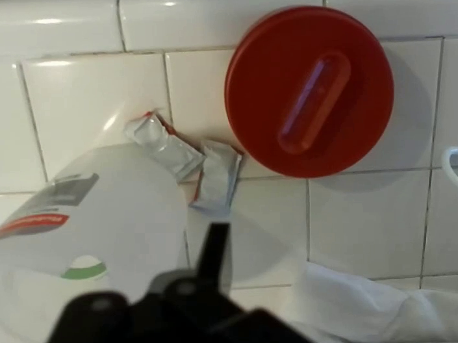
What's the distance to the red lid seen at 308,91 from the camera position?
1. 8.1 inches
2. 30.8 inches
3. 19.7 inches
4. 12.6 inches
4. 12.6 inches
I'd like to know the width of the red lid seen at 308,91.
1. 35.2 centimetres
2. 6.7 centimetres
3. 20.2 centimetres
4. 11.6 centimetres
4. 11.6 centimetres
